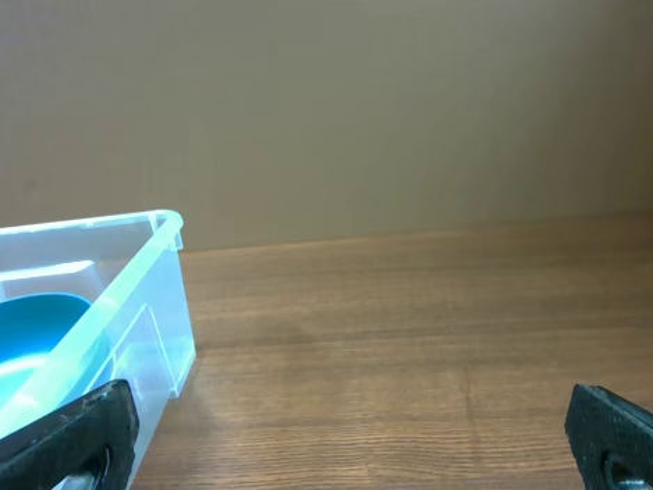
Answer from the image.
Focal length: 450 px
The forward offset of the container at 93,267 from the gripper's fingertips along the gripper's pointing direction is 28.4 cm.
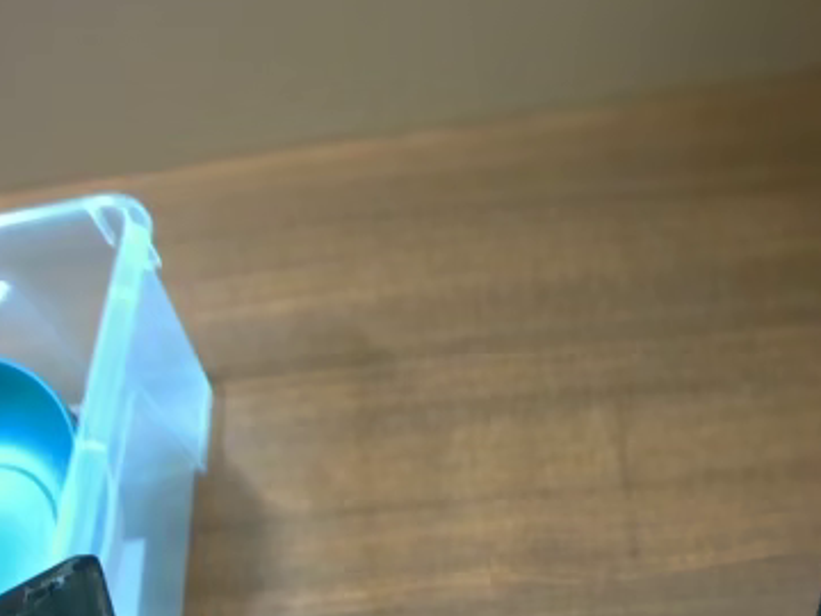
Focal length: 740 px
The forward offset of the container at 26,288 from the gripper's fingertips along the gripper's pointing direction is 30.0 cm.
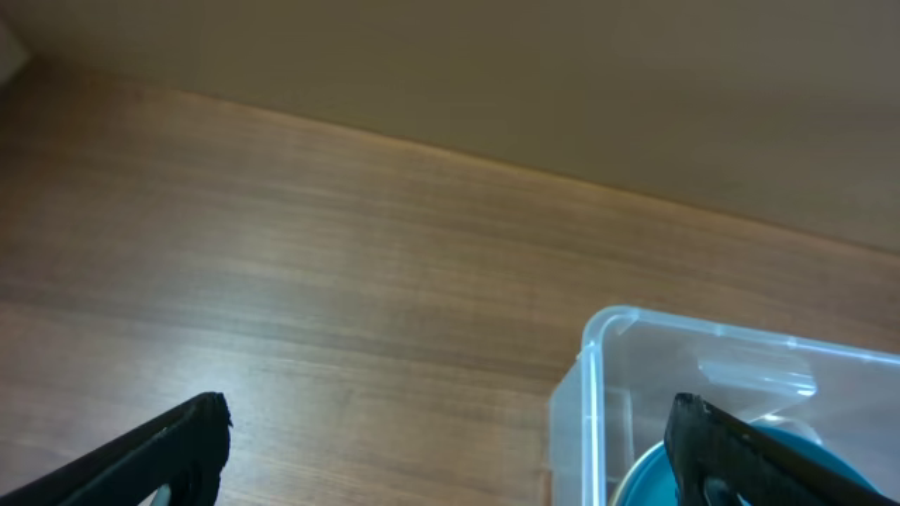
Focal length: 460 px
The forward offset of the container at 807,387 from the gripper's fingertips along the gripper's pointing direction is 17.8 cm.
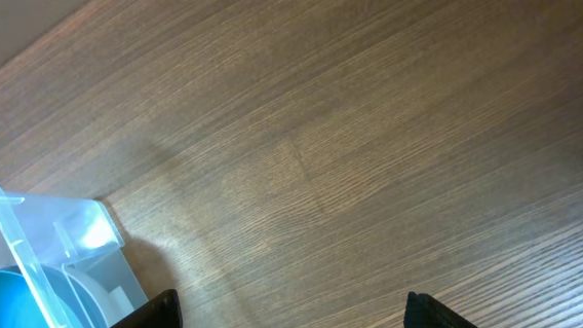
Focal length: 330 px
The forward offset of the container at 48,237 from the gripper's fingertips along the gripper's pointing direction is 18.7 cm.
